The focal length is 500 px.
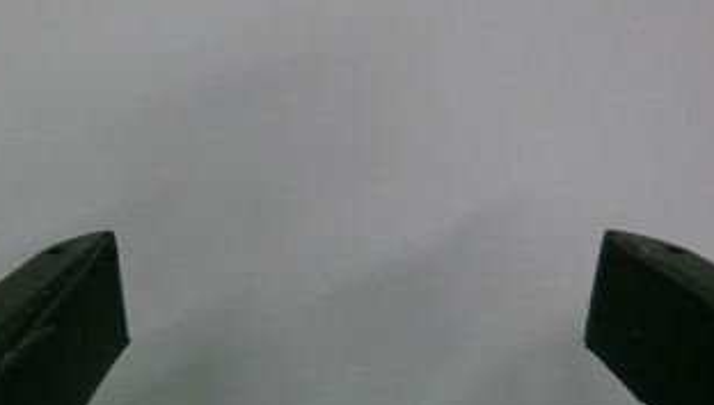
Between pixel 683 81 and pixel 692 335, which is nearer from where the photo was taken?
pixel 692 335

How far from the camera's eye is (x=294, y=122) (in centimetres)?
14.9

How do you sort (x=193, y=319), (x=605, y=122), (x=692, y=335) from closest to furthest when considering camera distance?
(x=692, y=335)
(x=193, y=319)
(x=605, y=122)

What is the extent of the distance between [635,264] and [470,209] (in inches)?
2.36

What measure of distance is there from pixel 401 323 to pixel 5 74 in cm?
14.4

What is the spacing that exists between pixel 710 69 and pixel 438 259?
0.11 m

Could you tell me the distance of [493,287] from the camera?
0.443 ft

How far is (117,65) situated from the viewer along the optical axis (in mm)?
152

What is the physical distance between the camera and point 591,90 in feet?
0.54

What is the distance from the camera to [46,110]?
0.470 feet

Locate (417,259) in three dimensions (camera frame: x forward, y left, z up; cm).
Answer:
(13.6, -1.6, -1.6)

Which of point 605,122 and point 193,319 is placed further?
point 605,122

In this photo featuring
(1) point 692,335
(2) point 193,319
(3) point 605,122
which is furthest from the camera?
(3) point 605,122

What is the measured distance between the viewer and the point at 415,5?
0.561 feet

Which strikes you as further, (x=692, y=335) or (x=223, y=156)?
(x=223, y=156)

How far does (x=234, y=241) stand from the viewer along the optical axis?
132 mm

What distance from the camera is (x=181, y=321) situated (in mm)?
123

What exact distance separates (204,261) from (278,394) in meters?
0.04

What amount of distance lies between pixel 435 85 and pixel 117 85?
0.10 m

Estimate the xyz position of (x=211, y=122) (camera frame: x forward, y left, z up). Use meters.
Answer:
(0.147, 0.044, 0.024)

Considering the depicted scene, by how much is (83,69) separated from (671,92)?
7.31 inches

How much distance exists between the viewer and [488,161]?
15.0 centimetres

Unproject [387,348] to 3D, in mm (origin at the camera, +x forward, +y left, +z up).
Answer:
(126, -8, -37)
